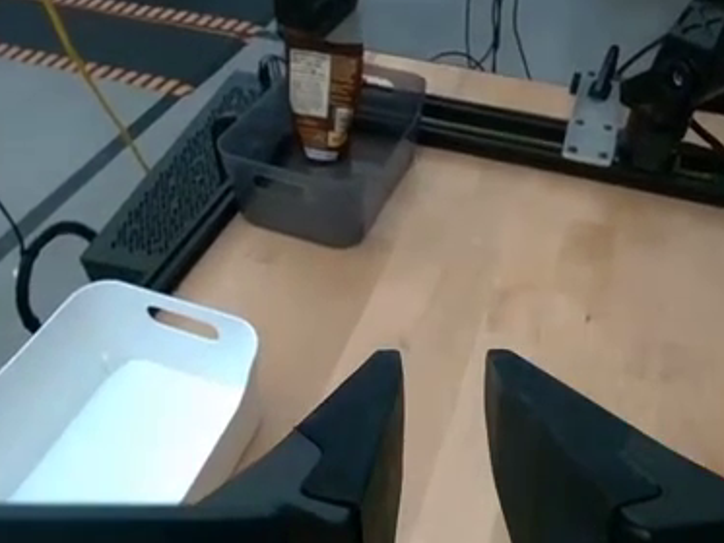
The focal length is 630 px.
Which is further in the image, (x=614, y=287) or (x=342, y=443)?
(x=614, y=287)

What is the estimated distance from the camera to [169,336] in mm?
448

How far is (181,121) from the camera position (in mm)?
2266

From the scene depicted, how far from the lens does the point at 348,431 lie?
0.074m

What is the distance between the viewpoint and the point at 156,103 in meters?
2.357

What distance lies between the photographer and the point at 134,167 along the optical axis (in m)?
2.071

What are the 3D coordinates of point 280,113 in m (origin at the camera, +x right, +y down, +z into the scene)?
(-0.083, -0.160, 0.644)

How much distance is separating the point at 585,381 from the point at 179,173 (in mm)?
507

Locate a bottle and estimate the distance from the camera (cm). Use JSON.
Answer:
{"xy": [321, 88], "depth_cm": 59.8}

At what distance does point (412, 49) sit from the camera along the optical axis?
2590 mm

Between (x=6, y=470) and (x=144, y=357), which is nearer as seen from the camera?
(x=6, y=470)

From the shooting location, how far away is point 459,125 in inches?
27.37

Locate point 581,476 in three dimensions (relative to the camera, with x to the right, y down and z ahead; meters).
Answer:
(0.023, 0.021, 0.064)

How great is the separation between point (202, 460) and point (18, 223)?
180.2 cm

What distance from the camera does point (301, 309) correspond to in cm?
52.4

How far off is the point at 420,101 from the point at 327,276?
21.7 cm

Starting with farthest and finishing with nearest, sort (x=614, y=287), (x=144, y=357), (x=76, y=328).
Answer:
1. (x=614, y=287)
2. (x=144, y=357)
3. (x=76, y=328)
